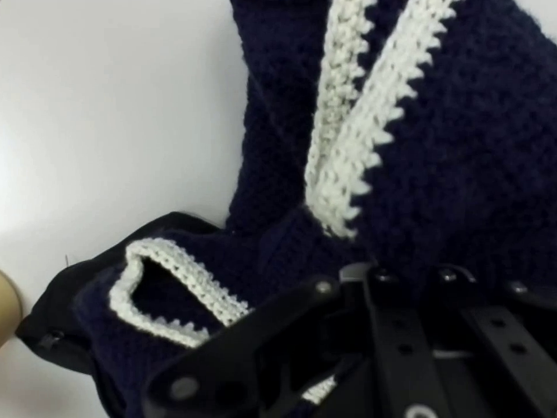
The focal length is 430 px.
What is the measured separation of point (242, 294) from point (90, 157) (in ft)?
0.56

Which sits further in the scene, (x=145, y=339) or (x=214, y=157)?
(x=214, y=157)

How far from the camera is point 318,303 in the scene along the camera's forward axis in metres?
0.11

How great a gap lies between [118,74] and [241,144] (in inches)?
3.83

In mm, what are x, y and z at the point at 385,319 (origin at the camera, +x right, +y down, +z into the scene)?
(25, 26, 97)

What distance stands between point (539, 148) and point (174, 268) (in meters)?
0.19

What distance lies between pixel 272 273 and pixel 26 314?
258 millimetres

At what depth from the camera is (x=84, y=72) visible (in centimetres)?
31.2

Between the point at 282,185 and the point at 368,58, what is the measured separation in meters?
0.15

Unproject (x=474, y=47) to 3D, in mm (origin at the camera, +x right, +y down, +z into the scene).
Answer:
(58, -48, 122)

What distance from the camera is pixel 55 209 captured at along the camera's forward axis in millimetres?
351

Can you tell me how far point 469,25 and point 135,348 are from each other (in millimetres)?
230

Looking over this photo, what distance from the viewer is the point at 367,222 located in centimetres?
12.5

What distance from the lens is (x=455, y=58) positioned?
12.2cm

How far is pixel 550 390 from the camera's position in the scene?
71 millimetres

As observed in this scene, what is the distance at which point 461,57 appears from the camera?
0.399 feet

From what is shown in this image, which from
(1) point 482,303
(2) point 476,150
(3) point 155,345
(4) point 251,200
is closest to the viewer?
(1) point 482,303

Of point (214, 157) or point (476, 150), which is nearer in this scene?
point (476, 150)

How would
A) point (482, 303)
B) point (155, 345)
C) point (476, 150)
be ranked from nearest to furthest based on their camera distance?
point (482, 303), point (476, 150), point (155, 345)

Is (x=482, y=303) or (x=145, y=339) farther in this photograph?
(x=145, y=339)

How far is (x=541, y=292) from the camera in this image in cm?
11.2

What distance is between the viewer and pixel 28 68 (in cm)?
31.5

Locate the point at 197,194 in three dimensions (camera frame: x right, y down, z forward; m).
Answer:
(-0.062, -0.011, 0.337)
